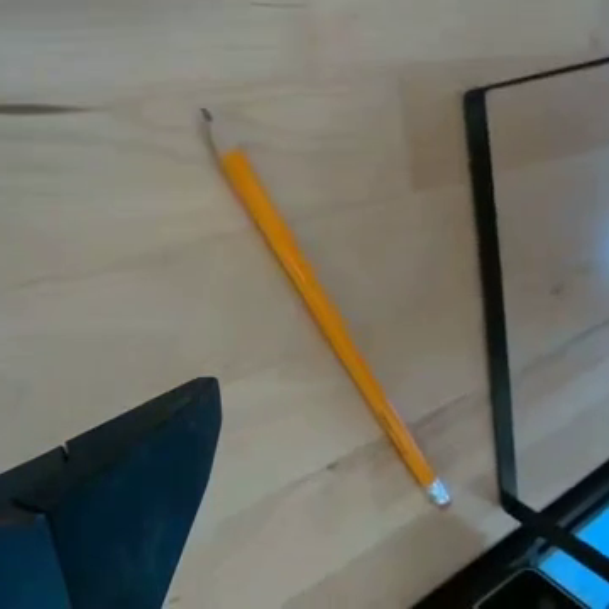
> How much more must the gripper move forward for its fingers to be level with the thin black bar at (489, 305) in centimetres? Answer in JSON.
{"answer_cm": 14.3}
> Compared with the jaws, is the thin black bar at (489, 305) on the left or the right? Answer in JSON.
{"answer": "right"}
